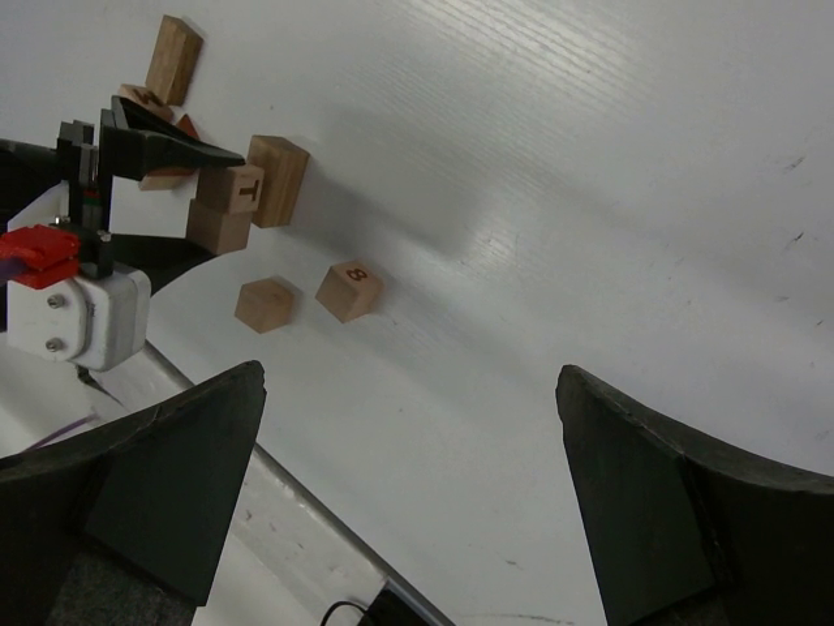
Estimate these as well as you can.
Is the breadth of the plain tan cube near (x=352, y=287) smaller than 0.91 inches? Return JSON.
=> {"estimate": false}
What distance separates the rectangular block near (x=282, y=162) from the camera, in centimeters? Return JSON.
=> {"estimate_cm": 35.3}
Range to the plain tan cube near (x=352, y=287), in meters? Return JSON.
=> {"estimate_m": 0.348}
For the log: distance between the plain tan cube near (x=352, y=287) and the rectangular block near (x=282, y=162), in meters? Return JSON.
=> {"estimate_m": 0.100}
